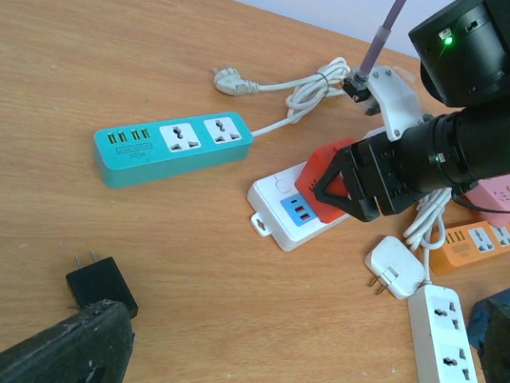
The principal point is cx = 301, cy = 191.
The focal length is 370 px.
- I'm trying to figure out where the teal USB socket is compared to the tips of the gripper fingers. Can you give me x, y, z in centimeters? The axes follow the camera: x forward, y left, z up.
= [25.7, 15.7, 7.0]
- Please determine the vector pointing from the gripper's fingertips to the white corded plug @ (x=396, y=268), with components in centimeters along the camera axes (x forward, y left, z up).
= [32.8, -10.7, -5.3]
